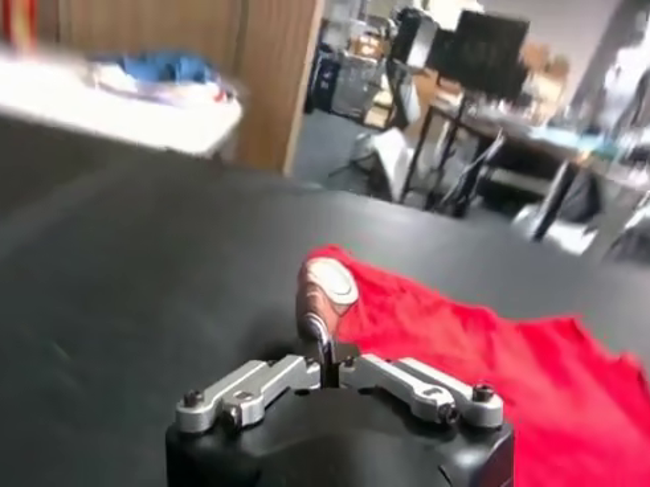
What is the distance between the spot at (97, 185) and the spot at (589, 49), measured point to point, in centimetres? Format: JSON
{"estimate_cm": 783.4}
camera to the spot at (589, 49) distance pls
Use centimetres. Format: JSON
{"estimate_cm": 649.0}
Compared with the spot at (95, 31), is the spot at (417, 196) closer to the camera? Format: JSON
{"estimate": false}
